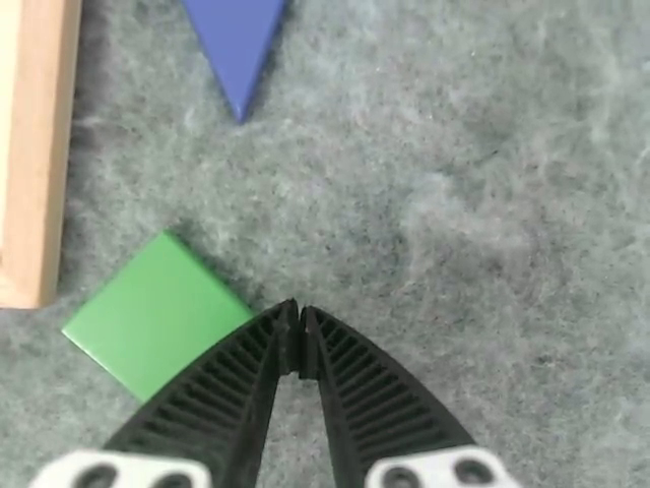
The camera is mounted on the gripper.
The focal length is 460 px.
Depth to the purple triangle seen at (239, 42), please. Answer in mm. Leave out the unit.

116

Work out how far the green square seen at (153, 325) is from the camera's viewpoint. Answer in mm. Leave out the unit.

114

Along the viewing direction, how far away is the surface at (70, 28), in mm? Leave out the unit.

112

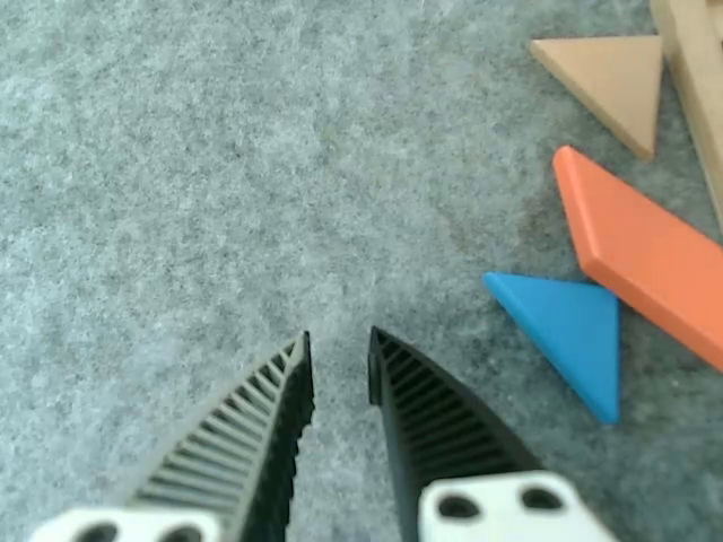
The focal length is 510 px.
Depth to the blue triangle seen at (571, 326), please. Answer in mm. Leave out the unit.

121

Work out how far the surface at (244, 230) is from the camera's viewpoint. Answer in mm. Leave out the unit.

140

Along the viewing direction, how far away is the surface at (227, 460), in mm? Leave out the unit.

86

